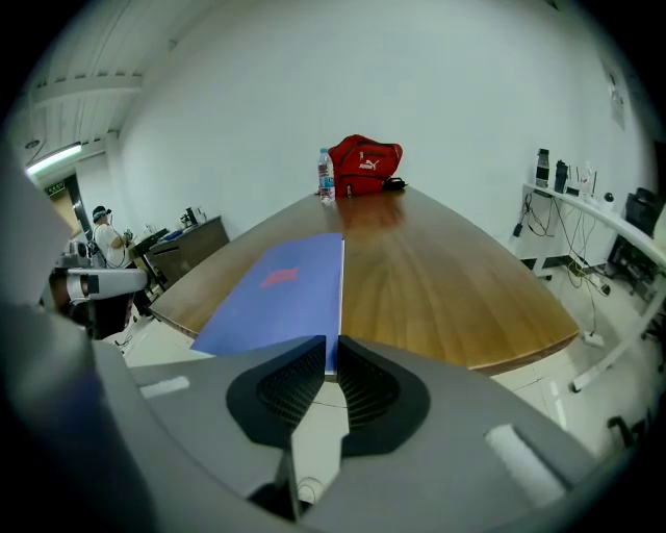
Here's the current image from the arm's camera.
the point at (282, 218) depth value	51.3 cm
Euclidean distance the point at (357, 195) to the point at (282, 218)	34.0 cm
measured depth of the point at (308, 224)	38.3 cm
